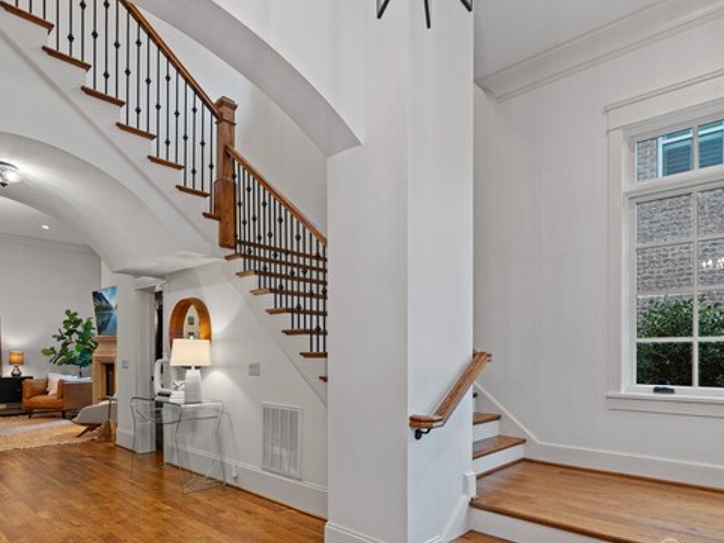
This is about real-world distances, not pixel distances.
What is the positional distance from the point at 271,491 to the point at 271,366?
1093 mm

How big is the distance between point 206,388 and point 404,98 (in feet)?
12.8

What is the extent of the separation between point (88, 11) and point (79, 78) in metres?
1.94

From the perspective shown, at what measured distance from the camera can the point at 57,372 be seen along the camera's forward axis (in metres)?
12.0

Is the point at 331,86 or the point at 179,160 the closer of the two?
the point at 331,86

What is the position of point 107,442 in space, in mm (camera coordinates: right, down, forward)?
(-3548, 2413, 7272)

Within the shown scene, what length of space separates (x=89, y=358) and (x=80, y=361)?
18cm

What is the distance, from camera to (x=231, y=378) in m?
5.14

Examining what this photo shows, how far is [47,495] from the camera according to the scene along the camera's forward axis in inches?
189

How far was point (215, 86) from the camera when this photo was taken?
22.1 ft

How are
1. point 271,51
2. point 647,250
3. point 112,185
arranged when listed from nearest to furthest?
point 271,51
point 647,250
point 112,185

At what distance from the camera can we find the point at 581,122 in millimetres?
4078

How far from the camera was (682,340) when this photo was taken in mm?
3575

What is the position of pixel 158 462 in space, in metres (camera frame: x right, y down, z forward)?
(-2.36, 2.24, 6.02)

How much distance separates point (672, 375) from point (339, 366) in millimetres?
2531

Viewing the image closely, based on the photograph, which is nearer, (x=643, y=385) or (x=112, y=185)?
(x=643, y=385)

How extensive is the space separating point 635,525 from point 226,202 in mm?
4221

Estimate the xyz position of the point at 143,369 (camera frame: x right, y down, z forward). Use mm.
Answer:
(-2863, 1296, 6819)

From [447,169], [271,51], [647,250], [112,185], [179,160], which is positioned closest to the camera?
[271,51]

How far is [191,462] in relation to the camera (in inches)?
219

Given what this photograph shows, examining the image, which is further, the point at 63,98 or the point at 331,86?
the point at 63,98

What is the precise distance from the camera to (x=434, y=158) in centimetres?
309

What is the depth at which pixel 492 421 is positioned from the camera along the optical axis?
4276 millimetres
